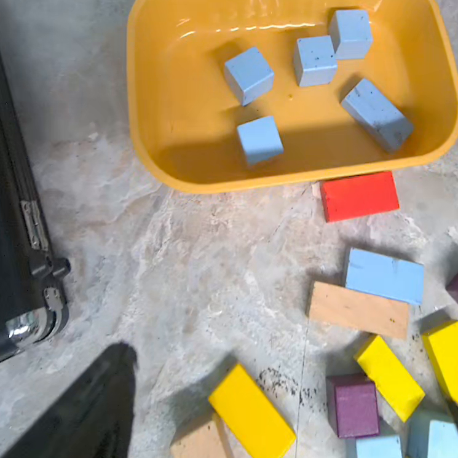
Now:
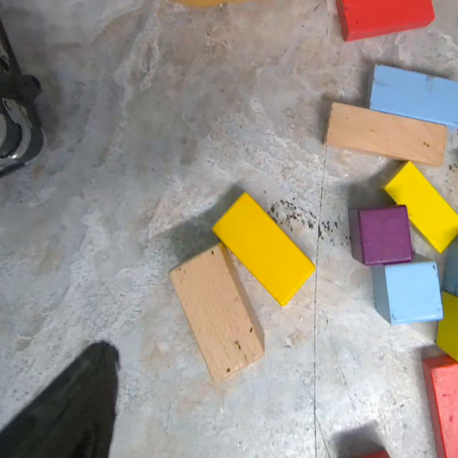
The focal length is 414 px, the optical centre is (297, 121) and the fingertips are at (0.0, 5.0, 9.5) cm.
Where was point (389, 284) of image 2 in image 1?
[359, 457]
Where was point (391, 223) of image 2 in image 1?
[362, 398]
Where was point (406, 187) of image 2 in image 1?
[374, 359]
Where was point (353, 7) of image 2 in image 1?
[333, 197]
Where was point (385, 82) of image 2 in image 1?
[359, 264]
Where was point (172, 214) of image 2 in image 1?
[173, 381]
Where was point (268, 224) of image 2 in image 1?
[256, 395]
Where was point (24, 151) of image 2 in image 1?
[54, 332]
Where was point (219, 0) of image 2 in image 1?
[223, 191]
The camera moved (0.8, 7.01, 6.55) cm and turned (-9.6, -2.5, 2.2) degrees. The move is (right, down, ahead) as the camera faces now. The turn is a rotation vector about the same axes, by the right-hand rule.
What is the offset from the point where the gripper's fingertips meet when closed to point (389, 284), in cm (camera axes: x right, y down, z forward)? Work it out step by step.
Match in image 1: (359, 457)
Lens distortion: small, but non-square pixels can throw off triangulation
Depth by eye ≈ 22.9 cm
Right of the camera ≈ 5.1 cm
Down from the camera ≈ 8.4 cm
From the fingertips = (right, down, depth) - fingertips = (5.1, 8.4, 22.9) - (0.0, 5.0, 9.5) = (5.1, 3.4, 13.4) cm
Between the fingers? no
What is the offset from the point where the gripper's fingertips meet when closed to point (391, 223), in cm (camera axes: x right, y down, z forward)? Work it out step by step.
Match in image 1: (362, 398)
Lens distortion: small, but non-square pixels can throw off triangulation
Depth by eye ≈ 23.5 cm
Right of the camera ≈ 5.4 cm
Down from the camera ≈ 5.4 cm
From the fingertips = (right, down, depth) - fingertips = (5.4, 5.4, 23.5) - (0.0, 5.0, 9.5) = (5.4, 0.4, 14.0) cm
Between the fingers? no
